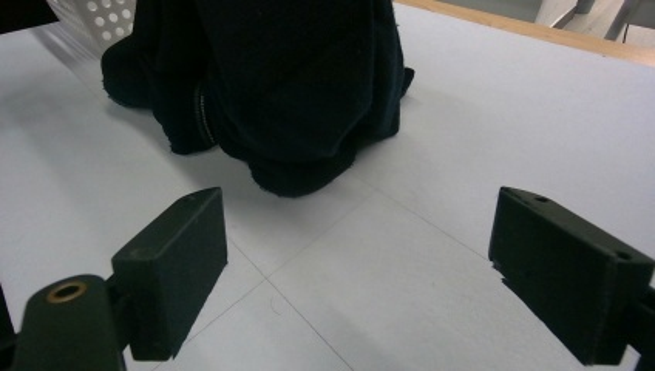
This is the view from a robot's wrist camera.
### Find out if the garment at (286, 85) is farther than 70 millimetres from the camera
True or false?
true

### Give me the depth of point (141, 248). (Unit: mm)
68 millimetres

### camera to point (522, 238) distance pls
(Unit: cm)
8.6 centimetres

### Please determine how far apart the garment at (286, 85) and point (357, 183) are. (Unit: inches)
3.7 inches

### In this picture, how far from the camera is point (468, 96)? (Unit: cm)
30.4 centimetres

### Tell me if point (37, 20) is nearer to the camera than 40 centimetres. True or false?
false

